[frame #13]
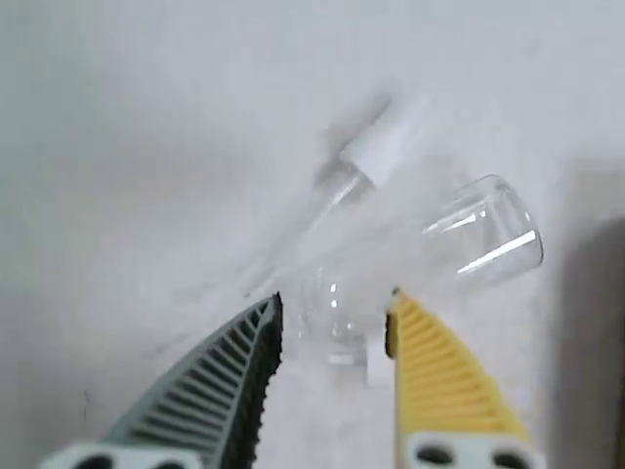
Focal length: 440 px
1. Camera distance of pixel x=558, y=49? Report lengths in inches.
7.6 inches
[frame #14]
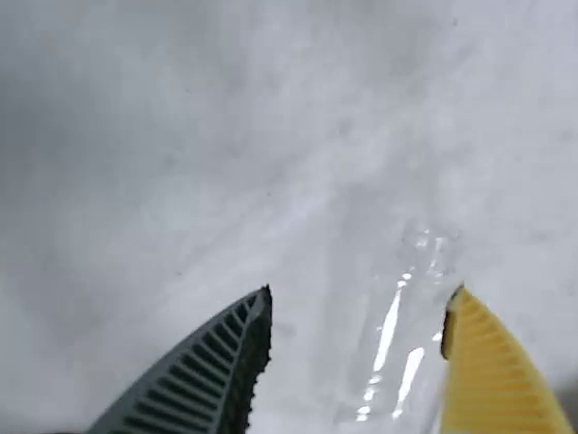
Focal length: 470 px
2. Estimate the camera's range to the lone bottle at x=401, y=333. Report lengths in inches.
7.7 inches
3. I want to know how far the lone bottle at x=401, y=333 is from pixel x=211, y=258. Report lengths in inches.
3.4 inches
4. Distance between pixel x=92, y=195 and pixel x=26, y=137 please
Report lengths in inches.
1.1 inches
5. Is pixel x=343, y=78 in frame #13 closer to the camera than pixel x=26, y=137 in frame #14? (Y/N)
N
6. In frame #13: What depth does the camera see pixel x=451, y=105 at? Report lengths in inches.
7.7 inches
